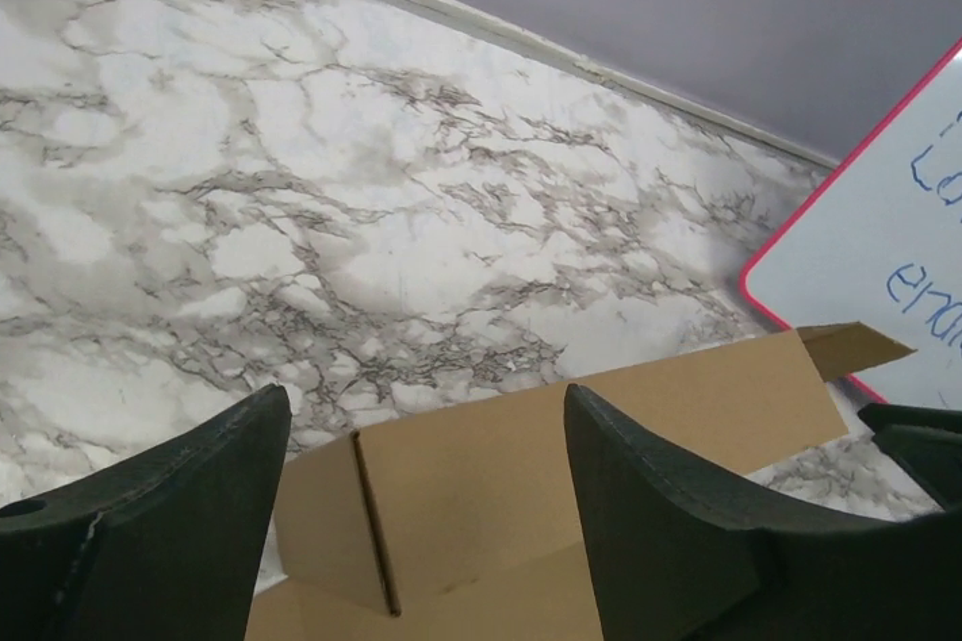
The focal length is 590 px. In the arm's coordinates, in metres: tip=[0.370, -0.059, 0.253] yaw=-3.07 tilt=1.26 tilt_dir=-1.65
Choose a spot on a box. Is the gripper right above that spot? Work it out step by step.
Box: pixel (429, 540)
Spot straight below the gripper: (352, 434)
Error right in the image: about 0.028 m
Error up in the image: about -0.034 m
Image right, in the arm's axes = (cos(yaw), sin(yaw)) = (cos(-3.07), sin(-3.07)) = (-0.997, -0.072)
Image up, in the arm's axes = (-sin(yaw), cos(yaw)) = (0.072, -0.997)
Move = error right * image right + error up * image up = 0.028 * (-0.997, -0.072) + (-0.034) * (0.072, -0.997) = (-0.030, 0.032) m
New position = tip + move = (0.370, -0.059) + (-0.030, 0.032) = (0.340, -0.027) m
Length of the move = sqrt((-0.030)^2 + 0.032^2) = 0.044 m
Lined up (within 0.02 m)? 0.044 >= 0.02, so no
